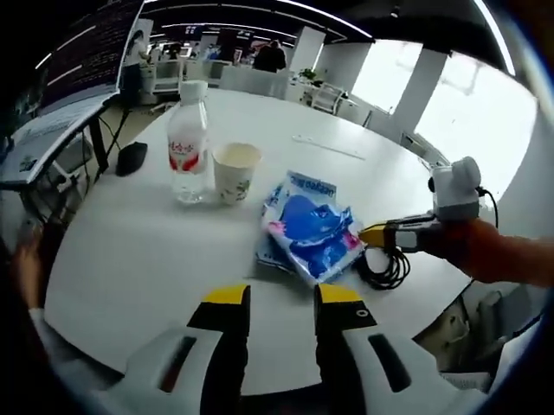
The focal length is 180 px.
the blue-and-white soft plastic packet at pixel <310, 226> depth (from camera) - 10 in
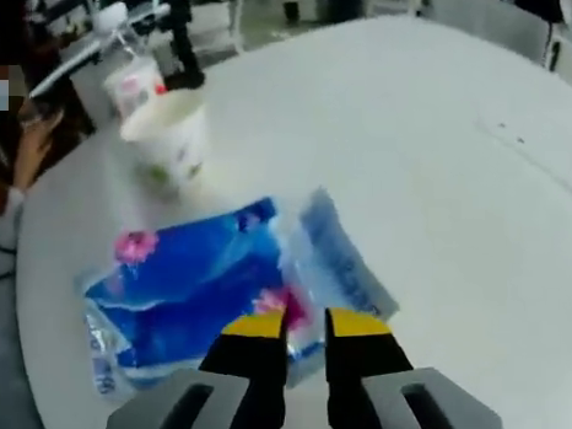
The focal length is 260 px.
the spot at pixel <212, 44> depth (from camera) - 51 in
